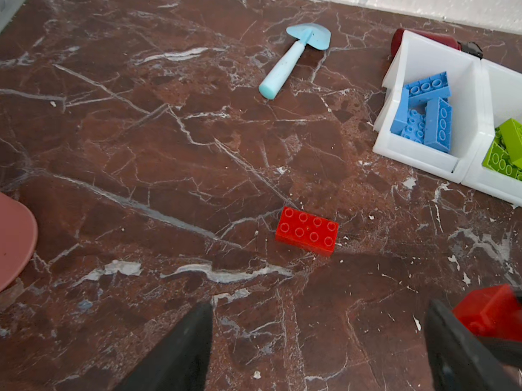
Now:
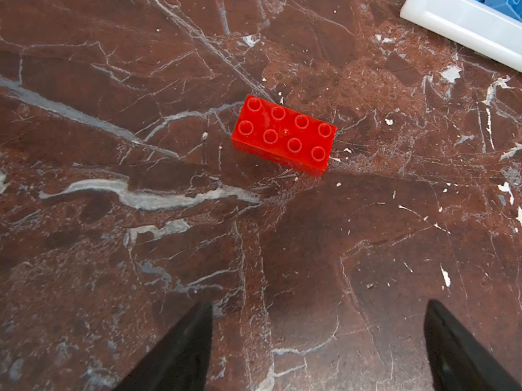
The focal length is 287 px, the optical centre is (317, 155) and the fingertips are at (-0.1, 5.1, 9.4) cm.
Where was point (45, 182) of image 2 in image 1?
[163, 267]
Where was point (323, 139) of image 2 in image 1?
[330, 232]
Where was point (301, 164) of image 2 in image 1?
[317, 249]
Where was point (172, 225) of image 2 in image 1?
[239, 292]
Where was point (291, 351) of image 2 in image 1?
[317, 378]
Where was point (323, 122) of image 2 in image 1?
[330, 221]
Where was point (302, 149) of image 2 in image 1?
[319, 239]
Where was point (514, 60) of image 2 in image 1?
[446, 175]
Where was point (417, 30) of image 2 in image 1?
[385, 155]
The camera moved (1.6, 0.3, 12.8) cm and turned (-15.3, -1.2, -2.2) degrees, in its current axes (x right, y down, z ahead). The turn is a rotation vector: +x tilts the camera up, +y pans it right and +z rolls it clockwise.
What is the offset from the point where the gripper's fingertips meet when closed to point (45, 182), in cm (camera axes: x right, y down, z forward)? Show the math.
Same point in image 1: (163, 267)
Lens distortion: small
Without the rotation = (163, 267) rotated by (15.3, 1.2, 2.2) degrees = (177, 179)
Shift in x = 177 − 45 = 132 px
Pixels from centre = 177 − 317 = -140 px
Depth = (focal length × move right − pixels from centre × move ahead) / shift = (287 × 1.6 − (-140) × 12.8) / 132 = (459.2 − (-1792)) / 132 = 2251.2 / 132 = 17.1 cm
Right of the camera = (x − centre x) × depth / focal length = (45 − 317) × 17.1 / 287 = -16.2 cm
Down from the camera = (y − centre y) × depth / focal length = (182 − 155) × 17.1 / 287 = 1.6 cm
Offset = (right, down, depth) − fingertips = (-16.2, 1.6, 17.1) − (-0.1, 5.1, 9.4) = (-16.1, -3.5, 7.7) cm
Is that point where the fingertips would close? no
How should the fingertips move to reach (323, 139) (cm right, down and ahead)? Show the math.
Same point in image 1: (330, 232)
Lens distortion: small, but non-square pixels can throw off triangulation
Depth ≈ 19.1 cm
Right of the camera = (x − centre x) × depth / focal length = (323 − 317) × 19.1 / 287 = 0.4 cm
Down from the camera = (y − centre y) × depth / focal length = (139 − 155) × 19.1 / 287 = -1.1 cm
Offset = (right, down, depth) − fingertips = (0.4, -1.1, 19.1) − (-0.1, 5.1, 9.4) = (0.5, -6.2, 9.7) cm
Is that point where the fingertips would close? no
